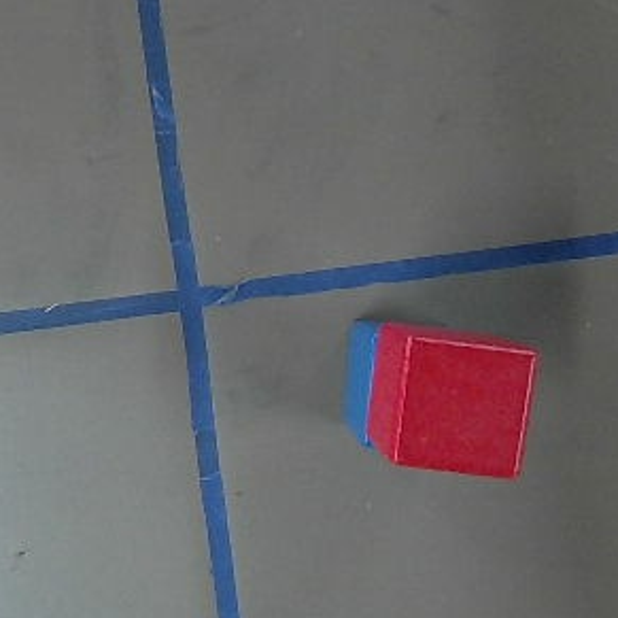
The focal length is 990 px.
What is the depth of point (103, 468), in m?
0.460
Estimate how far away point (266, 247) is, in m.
0.450
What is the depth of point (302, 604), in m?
0.467
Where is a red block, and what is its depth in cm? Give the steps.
Pixel: (449, 391)
Endpoints: (373, 391), (527, 411)
Size in pixels = √((527 - 373)² + (411 - 391)²) = 155 px
Real size ≈ 5.8 cm
Depth = focal length · real size / size in pixels = 990 · 5.8 / 155 = 37.0 cm
